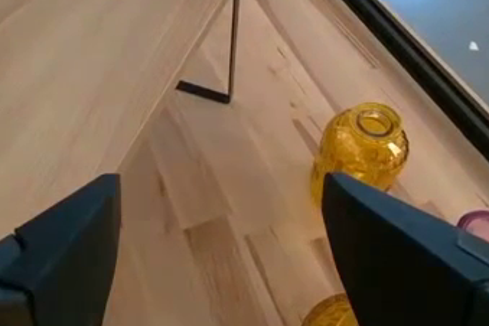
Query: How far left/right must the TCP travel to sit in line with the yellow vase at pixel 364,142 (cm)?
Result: Right by 11.5 cm
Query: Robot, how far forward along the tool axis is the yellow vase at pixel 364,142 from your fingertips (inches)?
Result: Around 7.9 in
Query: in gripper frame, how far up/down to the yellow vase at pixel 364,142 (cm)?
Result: Down by 7.8 cm
